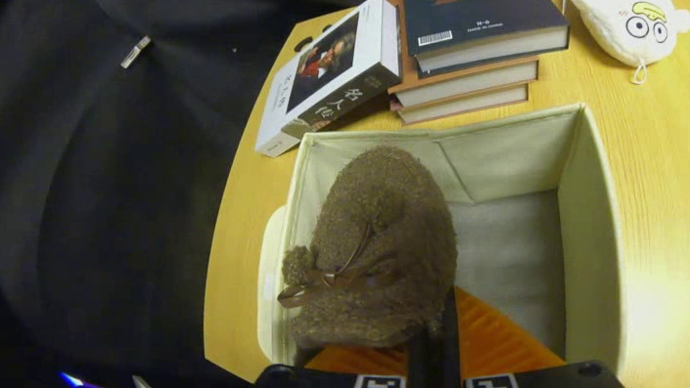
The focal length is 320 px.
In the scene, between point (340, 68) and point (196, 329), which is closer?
point (340, 68)

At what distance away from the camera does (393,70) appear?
31.2 cm

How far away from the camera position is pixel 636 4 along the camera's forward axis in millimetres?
184

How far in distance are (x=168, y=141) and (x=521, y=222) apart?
86.7 cm

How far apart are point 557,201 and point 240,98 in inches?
36.37

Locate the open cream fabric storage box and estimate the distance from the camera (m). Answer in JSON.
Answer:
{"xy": [591, 211], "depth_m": 0.146}

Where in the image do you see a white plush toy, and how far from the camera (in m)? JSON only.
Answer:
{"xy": [625, 15], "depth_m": 0.201}

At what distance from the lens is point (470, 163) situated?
221 millimetres

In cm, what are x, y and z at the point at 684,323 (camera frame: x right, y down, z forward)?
(31.3, 17.3, 15.5)

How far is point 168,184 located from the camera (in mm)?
793

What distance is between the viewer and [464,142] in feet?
0.641

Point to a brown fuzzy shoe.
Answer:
(376, 244)

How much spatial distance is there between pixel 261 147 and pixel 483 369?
0.466 m

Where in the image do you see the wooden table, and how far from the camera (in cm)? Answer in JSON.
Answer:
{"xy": [683, 122], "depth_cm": 20.3}

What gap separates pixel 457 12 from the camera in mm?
274

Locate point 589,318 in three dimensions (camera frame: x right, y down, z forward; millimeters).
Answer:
(142, 97, 143)

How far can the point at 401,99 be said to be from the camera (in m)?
0.343

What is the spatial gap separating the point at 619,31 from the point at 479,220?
307 mm

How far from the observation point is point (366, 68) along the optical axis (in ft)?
1.038

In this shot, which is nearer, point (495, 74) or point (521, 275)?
point (521, 275)

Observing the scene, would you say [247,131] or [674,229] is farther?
[247,131]
